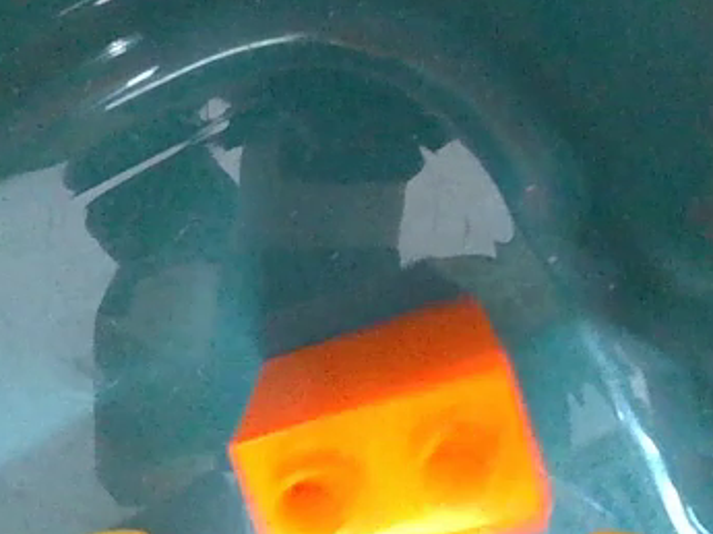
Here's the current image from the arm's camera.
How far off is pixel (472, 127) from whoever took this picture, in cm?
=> It's 10.8 cm away.
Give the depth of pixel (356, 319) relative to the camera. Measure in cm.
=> Roughly 11.6 cm.
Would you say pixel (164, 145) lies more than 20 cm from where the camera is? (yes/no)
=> No
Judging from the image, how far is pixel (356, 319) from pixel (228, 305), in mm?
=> It's about 18 mm.
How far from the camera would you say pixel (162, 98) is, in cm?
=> I'd estimate 10.3 cm.
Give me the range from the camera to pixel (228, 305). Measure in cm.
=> I'd estimate 11.5 cm.
